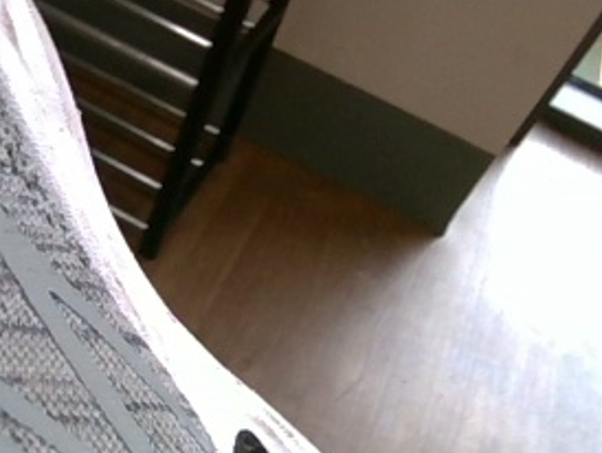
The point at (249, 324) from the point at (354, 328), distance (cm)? approx 10.9 centimeters
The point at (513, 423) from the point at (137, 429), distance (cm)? approx 81.7 centimeters
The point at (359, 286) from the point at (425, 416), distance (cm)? approx 14.6 centimeters
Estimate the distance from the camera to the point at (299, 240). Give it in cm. About 90.3 centimeters.
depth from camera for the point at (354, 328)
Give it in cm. Estimated at 85.3 centimeters.
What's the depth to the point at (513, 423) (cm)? Approximately 85.6 centimeters.
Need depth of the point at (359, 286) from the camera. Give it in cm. Somewhere near 89.2 centimeters.
